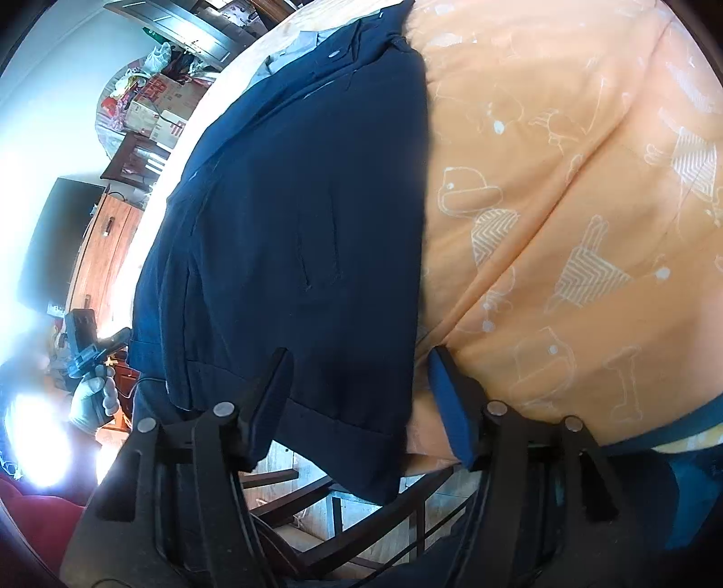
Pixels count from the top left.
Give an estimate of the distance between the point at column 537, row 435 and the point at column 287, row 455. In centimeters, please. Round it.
101

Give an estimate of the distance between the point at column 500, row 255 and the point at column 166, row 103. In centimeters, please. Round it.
207

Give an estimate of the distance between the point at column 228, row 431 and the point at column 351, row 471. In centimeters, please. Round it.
8

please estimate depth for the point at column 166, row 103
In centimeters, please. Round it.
117

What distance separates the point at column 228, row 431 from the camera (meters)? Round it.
0.07

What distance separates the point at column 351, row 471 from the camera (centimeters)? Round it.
11

